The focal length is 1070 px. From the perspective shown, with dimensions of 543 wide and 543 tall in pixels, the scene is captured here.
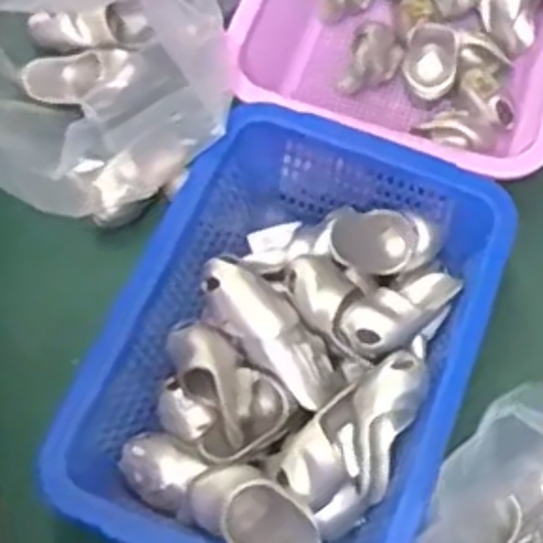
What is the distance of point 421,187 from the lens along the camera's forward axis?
25.84 inches

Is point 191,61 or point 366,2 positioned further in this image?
point 366,2

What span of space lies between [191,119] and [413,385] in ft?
0.687

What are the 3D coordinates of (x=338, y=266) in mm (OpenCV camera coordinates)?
(41, -3, 652)

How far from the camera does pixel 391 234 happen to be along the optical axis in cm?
67.6

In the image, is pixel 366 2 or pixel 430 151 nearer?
pixel 430 151

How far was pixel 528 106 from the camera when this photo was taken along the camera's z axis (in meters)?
0.712

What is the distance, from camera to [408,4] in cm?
75.9

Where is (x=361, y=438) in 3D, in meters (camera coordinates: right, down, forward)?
(0.049, 0.089, 0.586)

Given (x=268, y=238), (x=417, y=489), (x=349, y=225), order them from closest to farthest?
(x=417, y=489) < (x=349, y=225) < (x=268, y=238)

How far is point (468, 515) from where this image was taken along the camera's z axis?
58.9cm

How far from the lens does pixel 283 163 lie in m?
0.685

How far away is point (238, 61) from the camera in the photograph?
26.66 inches

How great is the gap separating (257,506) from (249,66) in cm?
28.0

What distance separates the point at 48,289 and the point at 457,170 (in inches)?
10.64

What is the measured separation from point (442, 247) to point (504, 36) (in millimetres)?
182

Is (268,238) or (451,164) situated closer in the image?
(451,164)

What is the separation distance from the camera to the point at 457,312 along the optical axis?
620mm

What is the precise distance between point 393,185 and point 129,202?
0.169 metres

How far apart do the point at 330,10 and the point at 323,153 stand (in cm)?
15.5

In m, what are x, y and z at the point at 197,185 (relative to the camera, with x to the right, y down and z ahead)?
(-0.043, -0.051, 0.636)

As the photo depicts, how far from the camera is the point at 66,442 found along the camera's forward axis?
22.94 inches

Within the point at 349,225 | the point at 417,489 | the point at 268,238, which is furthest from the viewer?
the point at 268,238
